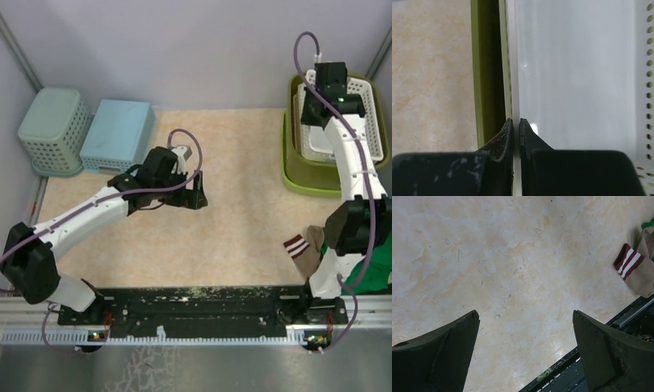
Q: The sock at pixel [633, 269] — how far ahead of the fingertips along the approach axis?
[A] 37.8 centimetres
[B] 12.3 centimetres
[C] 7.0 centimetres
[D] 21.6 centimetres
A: [D] 21.6 centimetres
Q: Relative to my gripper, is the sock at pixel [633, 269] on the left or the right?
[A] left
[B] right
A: [B] right
